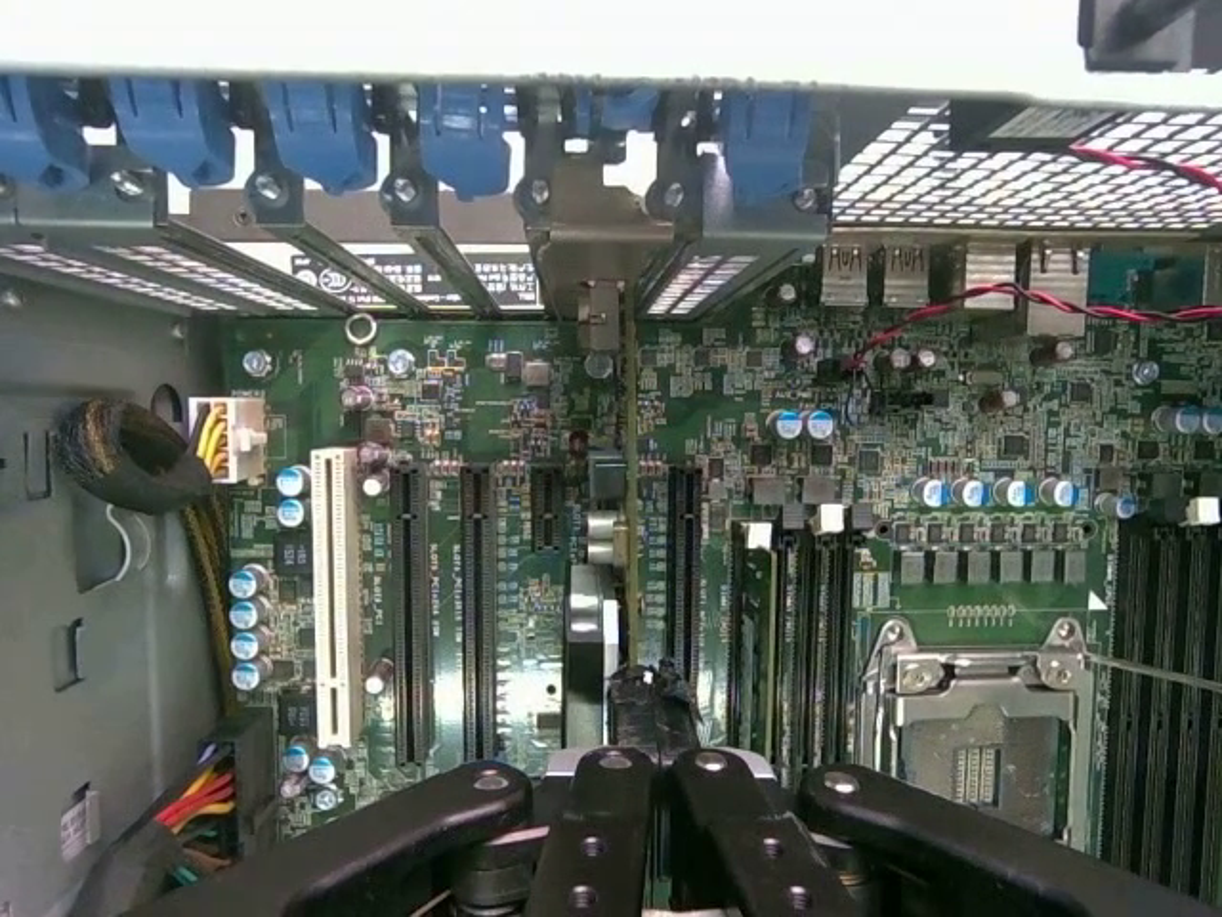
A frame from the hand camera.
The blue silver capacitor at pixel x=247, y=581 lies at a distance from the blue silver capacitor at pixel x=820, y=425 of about 17.3 cm.
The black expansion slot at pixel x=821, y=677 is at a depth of 23.3 cm.
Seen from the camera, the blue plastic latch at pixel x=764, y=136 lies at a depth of 10.2 cm.
